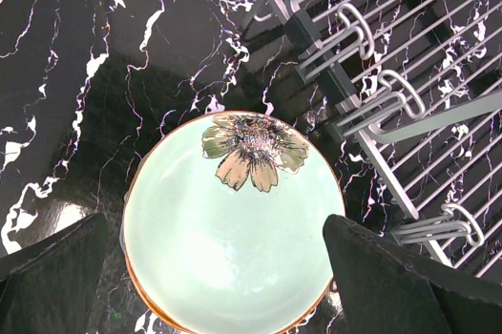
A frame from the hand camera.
Query: How far are the fingers' ends from the flower?
A: 203 mm
B: 407 mm
C: 817 mm
D: 101 mm
Result: A
